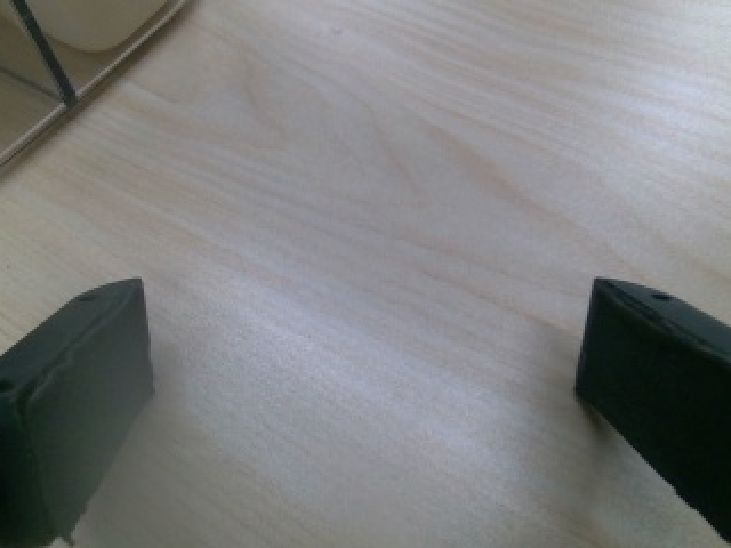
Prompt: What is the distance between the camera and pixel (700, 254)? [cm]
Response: about 12.5cm

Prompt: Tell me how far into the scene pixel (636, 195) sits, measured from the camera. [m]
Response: about 0.133m

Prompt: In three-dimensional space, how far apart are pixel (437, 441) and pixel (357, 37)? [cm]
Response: about 12.3cm

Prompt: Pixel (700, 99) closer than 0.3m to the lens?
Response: yes

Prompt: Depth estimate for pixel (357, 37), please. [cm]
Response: about 15.6cm

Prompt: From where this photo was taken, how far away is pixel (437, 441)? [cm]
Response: about 9.9cm

